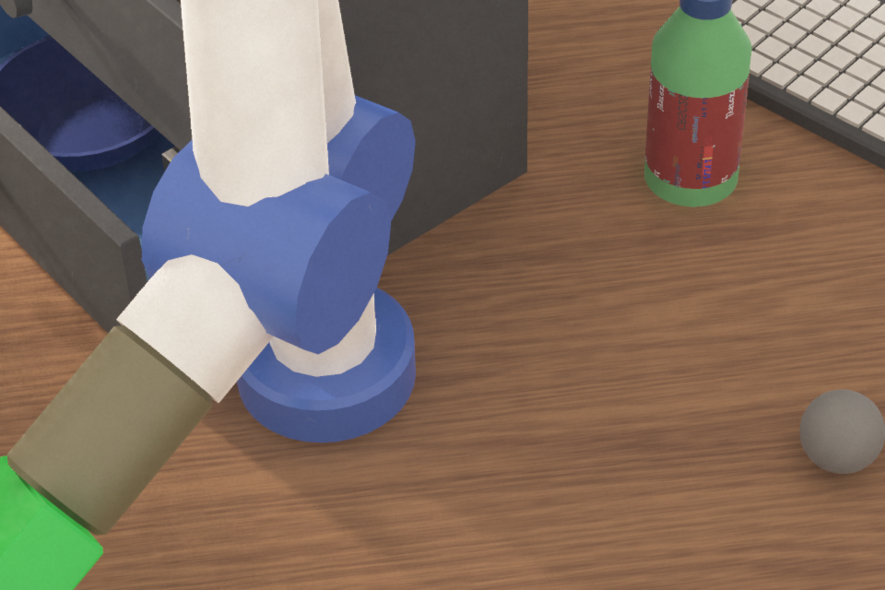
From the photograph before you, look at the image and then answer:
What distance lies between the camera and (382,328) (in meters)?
1.16

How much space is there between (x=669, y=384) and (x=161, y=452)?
0.36 metres

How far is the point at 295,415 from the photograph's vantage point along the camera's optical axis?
113.5 cm

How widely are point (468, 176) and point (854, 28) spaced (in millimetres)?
293

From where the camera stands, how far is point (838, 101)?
4.312 feet

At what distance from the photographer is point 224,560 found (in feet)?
3.61

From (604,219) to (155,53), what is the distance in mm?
310

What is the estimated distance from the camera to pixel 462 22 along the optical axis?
1.18 m

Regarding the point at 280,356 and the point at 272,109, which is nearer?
the point at 272,109

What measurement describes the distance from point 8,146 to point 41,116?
0.486 feet

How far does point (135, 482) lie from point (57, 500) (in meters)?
0.04

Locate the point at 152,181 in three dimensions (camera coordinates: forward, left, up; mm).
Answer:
(1287, 178, 70)

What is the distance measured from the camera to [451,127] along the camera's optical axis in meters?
1.22

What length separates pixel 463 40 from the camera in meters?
1.19

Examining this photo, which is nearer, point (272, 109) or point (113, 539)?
point (272, 109)

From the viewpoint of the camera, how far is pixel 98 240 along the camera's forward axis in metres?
1.14

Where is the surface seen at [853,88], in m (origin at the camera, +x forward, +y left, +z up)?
(1.323, -0.259, 0.131)

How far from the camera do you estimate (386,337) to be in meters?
1.16

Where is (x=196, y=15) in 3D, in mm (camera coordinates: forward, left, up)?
(896, 105, 119)

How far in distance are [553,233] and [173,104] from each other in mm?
263
